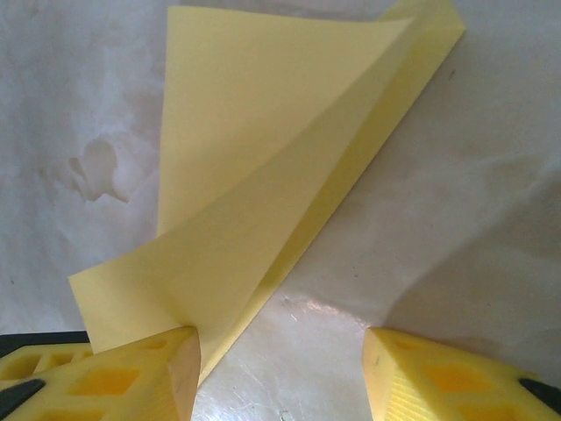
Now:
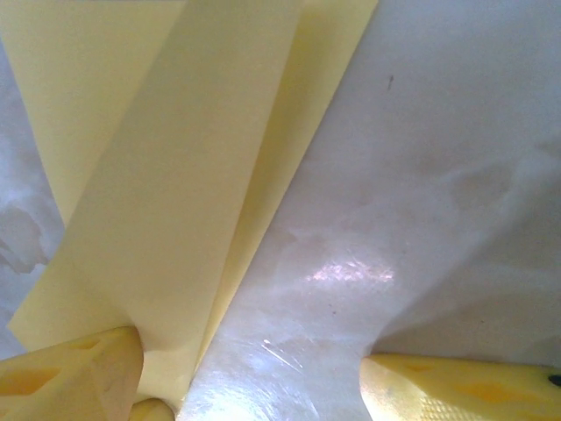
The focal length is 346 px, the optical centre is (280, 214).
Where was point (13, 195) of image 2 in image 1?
[106, 128]
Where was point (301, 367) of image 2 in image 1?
[311, 327]
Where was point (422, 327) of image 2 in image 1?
[433, 302]
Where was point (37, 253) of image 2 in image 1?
[107, 184]
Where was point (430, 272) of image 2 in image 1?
[451, 248]
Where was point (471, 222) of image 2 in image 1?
[496, 205]
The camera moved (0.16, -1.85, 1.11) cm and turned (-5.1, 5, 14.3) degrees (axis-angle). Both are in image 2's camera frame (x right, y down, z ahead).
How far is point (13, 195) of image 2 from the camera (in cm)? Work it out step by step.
Match in image 1: (106, 128)
Lens distortion: small
Corrected for the turn = (106, 128) rotated by (5.1, -5, -14.3) degrees = (41, 143)
Parallax in y = 143 - 195 = -52 px
Pixels from centre = 143 - 214 = -71 px
Depth = (focal length · move down - pixels from centre · move ahead) / parallax = (346 · (-1.85) - (-71) · 1.11) / (-52) = (-640.1 - (-78.81)) / (-52) = -561.29 / (-52) = 10.8 cm
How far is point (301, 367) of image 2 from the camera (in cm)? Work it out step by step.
Match in image 1: (311, 327)
Lens distortion: small
Corrected for the turn = (311, 327) rotated by (5.1, -5, -14.3) degrees = (303, 286)
Parallax in y = 286 - 367 = -81 px
Pixels from centre = 286 - 214 = 72 px
Depth = (focal length · move down - pixels from centre · move ahead) / parallax = (346 · (-1.85) - 72 · 1.11) / (-81) = (-640.1 - 79.92) / (-81) = -720.02 / (-81) = 8.9 cm
